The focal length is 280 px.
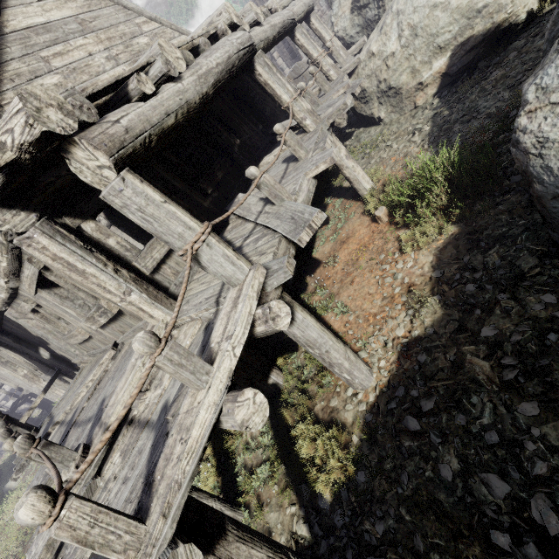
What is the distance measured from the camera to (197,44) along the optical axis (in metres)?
4.65

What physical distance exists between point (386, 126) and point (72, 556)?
425 inches

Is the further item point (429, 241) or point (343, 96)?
point (343, 96)

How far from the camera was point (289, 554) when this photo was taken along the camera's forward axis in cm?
253

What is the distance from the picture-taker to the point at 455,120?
630cm

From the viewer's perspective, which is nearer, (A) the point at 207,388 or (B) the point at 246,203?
(A) the point at 207,388

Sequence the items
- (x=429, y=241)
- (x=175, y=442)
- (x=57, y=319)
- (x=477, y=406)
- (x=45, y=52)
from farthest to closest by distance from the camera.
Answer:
(x=57, y=319)
(x=45, y=52)
(x=429, y=241)
(x=477, y=406)
(x=175, y=442)

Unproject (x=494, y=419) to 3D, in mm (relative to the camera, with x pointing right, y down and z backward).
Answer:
(2246, 1463, -2916)

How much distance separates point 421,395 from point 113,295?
4524 mm

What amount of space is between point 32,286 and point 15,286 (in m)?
1.00

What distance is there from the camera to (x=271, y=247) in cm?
372

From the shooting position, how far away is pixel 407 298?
15.0 feet

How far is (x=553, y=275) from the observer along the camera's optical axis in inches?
128

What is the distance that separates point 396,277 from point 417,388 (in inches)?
77.2

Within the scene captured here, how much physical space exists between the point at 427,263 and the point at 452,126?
12.5 feet

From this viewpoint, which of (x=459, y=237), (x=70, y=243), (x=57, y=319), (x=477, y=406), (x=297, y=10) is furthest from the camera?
(x=297, y=10)

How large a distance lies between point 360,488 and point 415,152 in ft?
22.8

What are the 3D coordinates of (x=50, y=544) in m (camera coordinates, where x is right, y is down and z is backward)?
(-2.41, 2.79, -2.94)

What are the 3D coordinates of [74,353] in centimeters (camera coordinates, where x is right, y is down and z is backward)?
(-548, 197, -748)

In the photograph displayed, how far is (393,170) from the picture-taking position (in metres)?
7.01

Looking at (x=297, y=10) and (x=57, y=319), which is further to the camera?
(x=297, y=10)

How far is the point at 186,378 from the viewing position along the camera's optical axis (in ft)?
7.87

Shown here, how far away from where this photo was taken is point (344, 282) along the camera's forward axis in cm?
598
